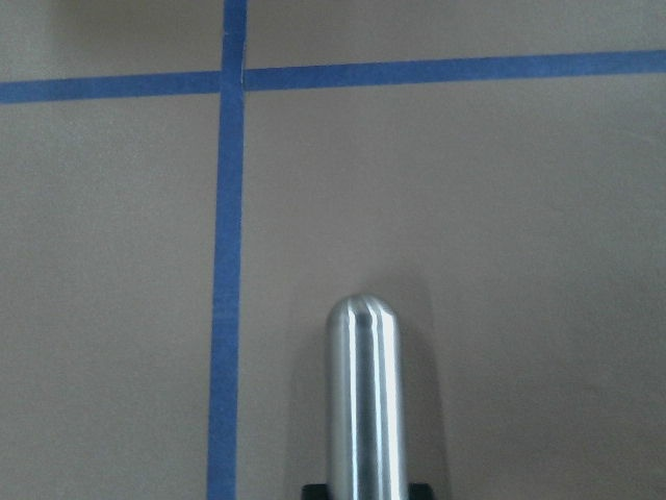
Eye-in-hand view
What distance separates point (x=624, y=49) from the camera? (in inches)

Point (x=624, y=49) sits about 7.4 inches away.

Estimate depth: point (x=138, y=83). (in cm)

I'd estimate 19.7 centimetres.

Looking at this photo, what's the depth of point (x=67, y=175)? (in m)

0.191 metres, roughly.

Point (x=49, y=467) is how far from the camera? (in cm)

I'd estimate 16.8 centimetres.

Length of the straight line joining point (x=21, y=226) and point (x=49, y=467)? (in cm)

The distance is about 9.0 centimetres.

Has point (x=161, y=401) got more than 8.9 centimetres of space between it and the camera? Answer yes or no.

yes

